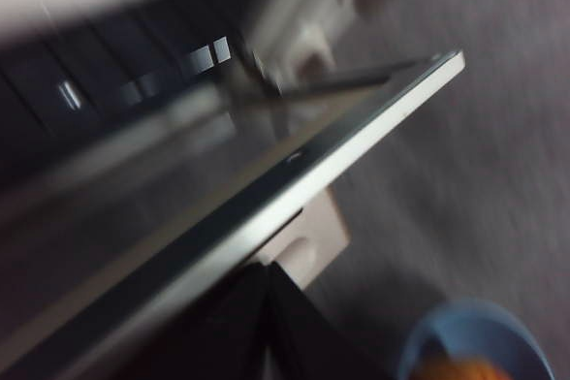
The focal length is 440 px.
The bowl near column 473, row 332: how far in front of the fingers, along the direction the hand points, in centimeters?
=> 13.2
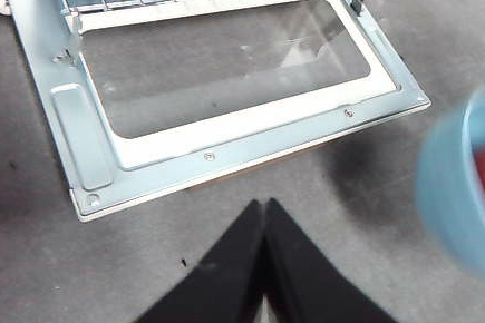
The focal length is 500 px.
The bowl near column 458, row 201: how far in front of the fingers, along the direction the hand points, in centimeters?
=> 15.4
